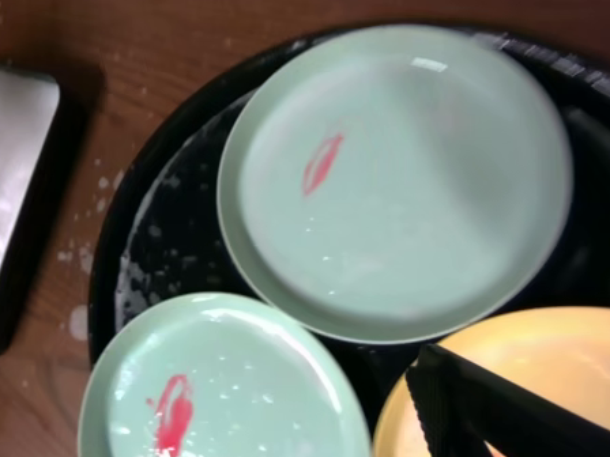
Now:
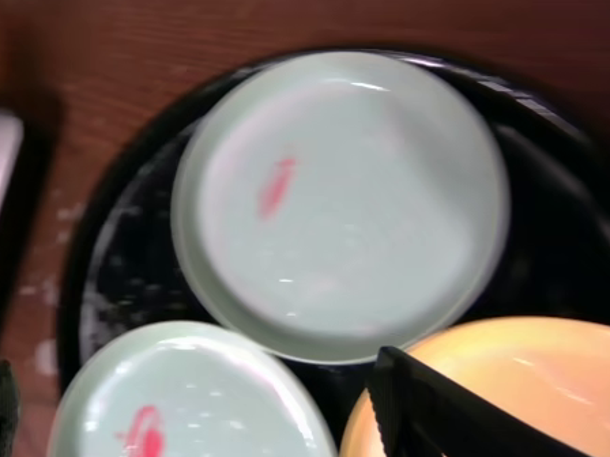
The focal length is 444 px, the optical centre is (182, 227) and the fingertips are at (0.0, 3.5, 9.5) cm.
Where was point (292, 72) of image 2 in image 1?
[348, 47]
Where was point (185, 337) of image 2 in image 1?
[219, 310]
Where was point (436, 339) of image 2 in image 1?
[485, 325]
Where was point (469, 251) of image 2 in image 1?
[525, 238]
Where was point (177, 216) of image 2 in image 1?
[218, 189]
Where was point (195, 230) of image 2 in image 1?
[237, 204]
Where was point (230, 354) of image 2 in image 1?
[265, 328]
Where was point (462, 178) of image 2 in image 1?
[523, 164]
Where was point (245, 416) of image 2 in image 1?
[277, 390]
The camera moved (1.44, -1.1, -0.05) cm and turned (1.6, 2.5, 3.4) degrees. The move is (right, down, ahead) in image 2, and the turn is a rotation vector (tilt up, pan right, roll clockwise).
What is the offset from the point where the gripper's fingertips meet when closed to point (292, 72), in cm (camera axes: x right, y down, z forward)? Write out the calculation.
Same point in image 1: (348, 47)
Lens distortion: small, but the shift is too small to rely on once the turn is undone
Estimated depth ~ 28.1 cm
Right of the camera = (x - centre x) * depth / focal length = (292 - 182) * 28.1 / 444 = 7.0 cm
Down from the camera = (y - centre y) * depth / focal length = (72 - 227) * 28.1 / 444 = -9.8 cm
From the fingertips = (right, down, depth) - fingertips = (7.0, -9.8, 28.1) - (0.0, 3.5, 9.5) = (7.0, -13.3, 18.6) cm
Would closing now pinch that exact spot? no
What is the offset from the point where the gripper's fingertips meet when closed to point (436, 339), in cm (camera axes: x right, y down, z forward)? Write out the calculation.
Same point in image 1: (485, 325)
Lens distortion: small
With the camera's turn undone = (485, 325) rotated by (-1.6, -2.5, -3.4) degrees = (465, 318)
Shift in x = 465 - 436 = 29 px
Pixels from centre = 465 - 182 = 283 px
Depth = (focal length * move right - pixels from centre * move ahead) / shift = (444 * 1.44 - 283 * (-0.05)) / 29 = (639.36 - (-14.15)) / 29 = 653.51 / 29 = 22.5 cm
Right of the camera = (x - centre x) * depth / focal length = (436 - 182) * 22.5 / 444 = 12.9 cm
Down from the camera = (y - centre y) * depth / focal length = (339 - 227) * 22.5 / 444 = 5.7 cm
From the fingertips = (right, down, depth) - fingertips = (12.9, 5.7, 22.5) - (0.0, 3.5, 9.5) = (12.9, 2.2, 13.0) cm
Would closing now pinch that exact spot? no
